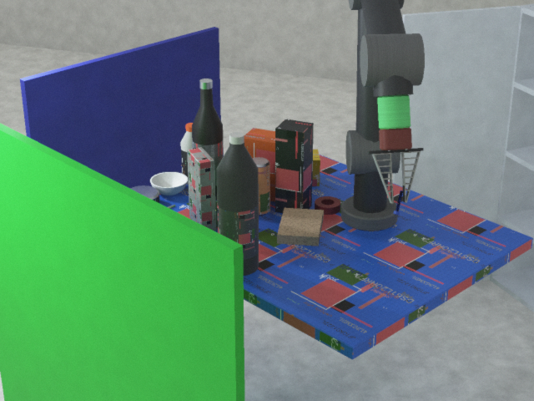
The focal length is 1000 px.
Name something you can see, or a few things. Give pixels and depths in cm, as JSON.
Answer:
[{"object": "bowl", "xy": [169, 182], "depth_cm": 254.4}, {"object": "box", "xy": [202, 187], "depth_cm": 227.2}]

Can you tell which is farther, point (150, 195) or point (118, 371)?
point (150, 195)

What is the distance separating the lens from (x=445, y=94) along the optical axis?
3137 millimetres

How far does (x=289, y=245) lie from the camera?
2.270m

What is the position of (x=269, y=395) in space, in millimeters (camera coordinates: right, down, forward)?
(6, 571, 2919)

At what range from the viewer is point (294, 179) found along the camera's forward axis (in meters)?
2.359

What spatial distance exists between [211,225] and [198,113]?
0.929 ft

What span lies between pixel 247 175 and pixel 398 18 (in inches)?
17.56

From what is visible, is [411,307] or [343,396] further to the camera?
[343,396]

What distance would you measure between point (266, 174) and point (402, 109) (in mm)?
492

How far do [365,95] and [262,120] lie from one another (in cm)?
264.2

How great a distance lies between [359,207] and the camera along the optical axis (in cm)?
234.2

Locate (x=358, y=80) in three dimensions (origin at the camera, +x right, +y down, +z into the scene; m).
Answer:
(0.206, -0.270, 2.248)

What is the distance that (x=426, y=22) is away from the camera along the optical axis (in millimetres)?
3012

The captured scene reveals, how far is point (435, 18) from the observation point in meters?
3.015

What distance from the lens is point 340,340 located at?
192.8cm

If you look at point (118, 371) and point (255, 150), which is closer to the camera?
point (118, 371)

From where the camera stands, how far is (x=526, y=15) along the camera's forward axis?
308.3 cm
